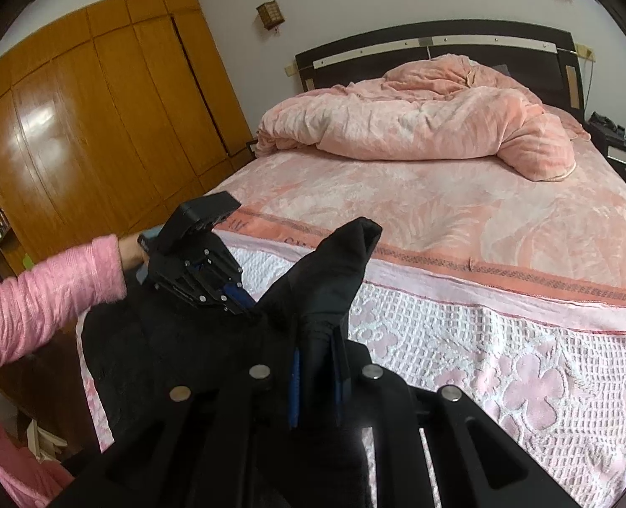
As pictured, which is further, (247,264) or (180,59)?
(180,59)

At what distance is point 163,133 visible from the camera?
5.456 ft

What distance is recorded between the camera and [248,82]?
1.969 meters

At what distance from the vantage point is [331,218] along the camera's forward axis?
0.567 meters

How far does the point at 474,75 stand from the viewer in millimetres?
788

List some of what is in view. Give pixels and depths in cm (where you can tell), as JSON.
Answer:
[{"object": "wooden wardrobe", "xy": [83, 132]}, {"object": "pants", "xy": [325, 287], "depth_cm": 13.6}, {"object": "crumpled pink duvet", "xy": [419, 115], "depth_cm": 63.2}]

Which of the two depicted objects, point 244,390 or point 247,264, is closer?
point 244,390

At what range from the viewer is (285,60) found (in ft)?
5.359

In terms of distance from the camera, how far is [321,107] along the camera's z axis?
0.895m

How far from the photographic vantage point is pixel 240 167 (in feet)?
7.697

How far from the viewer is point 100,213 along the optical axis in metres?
1.377

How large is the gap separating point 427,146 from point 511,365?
1.961 ft

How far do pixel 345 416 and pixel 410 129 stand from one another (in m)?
0.744

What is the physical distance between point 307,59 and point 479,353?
2025 millimetres

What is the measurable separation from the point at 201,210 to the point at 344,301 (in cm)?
18.7

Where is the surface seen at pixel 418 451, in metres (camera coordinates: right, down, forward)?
(0.025, 0.046, 0.043)

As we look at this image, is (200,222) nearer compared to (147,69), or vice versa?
(200,222)

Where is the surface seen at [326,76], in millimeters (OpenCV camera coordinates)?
(93, -1271, 1525)
